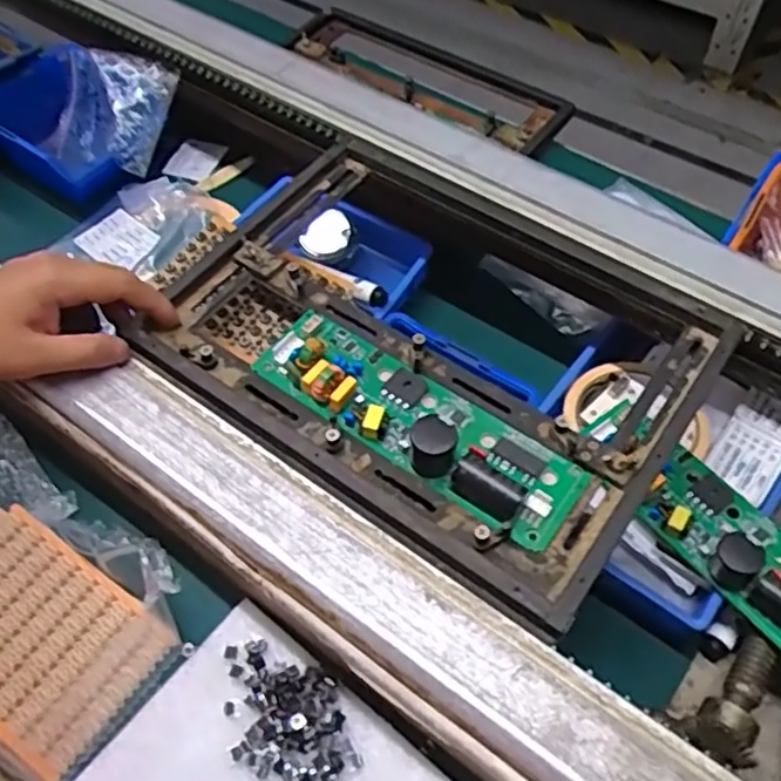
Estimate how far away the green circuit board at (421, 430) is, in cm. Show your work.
Endpoints: (273, 344), (566, 521)
Actual span ≈ 18.3 cm
Span in pixels = √((566 - 273)² + (521 - 344)²) = 342 px
Focal length ≈ 750 px
Depth = focal length × actual span / span in pixels = 750 × 18.3 / 342 = 40.1 cm
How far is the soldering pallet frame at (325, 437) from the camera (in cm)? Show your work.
Endpoints: (198, 260), (631, 520)
Actual span ≈ 30.0 cm
Span in pixels = √((631 - 198)² + (520 - 260)²) = 505 px
Depth = focal length × actual span / span in pixels = 750 × 30.0 / 505 = 44.6 cm
